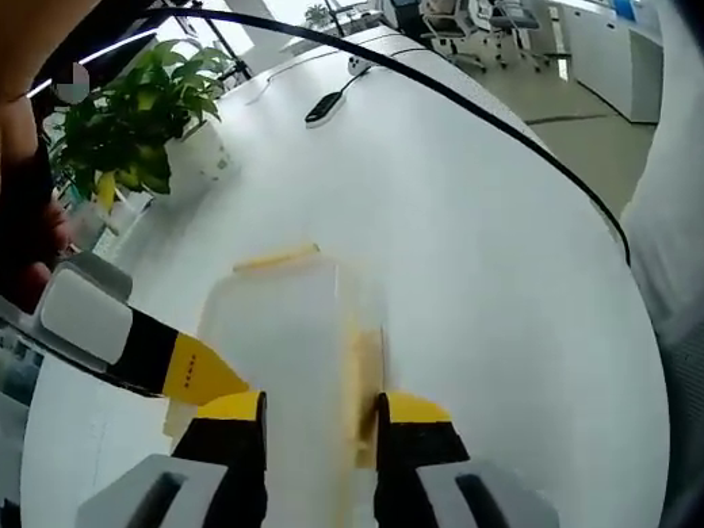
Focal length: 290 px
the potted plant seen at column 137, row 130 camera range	12.5 in
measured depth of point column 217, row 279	12.1 in
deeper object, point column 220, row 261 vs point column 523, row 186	Point column 220, row 261
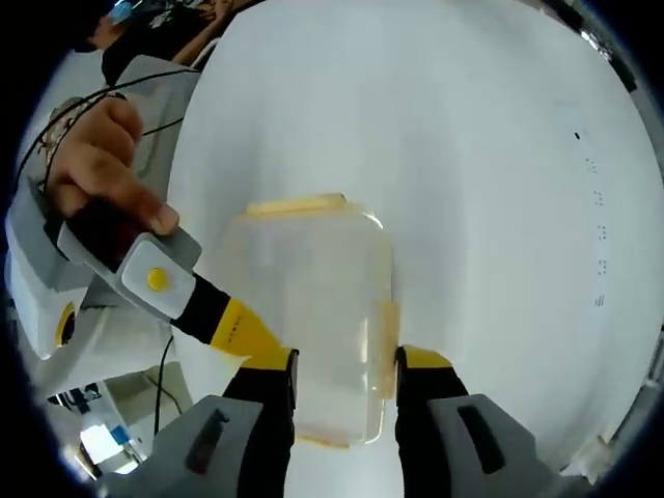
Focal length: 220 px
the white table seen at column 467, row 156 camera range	6.4 in
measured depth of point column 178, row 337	9.9 in
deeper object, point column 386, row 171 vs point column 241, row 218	Point column 241, row 218
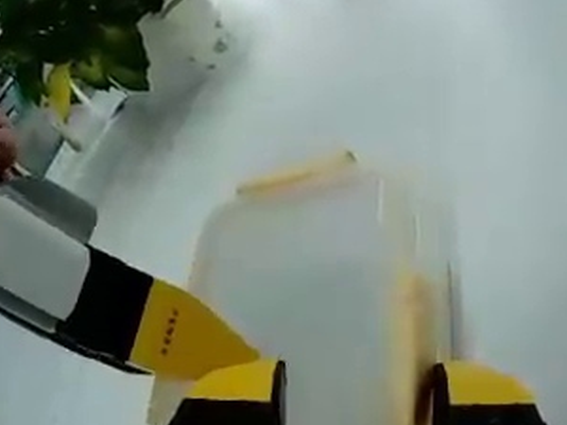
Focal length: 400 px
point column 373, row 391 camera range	4.4 in
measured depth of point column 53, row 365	15.7 in
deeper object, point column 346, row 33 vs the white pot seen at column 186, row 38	The white pot seen at column 186, row 38
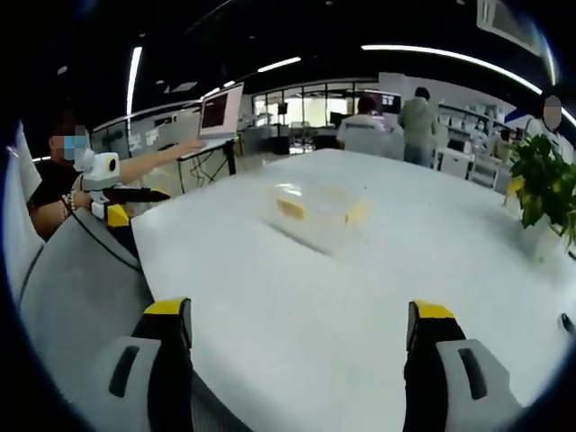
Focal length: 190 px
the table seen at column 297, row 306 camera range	8.7 in
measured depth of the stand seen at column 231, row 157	36.0 in
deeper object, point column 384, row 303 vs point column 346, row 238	Point column 346, row 238
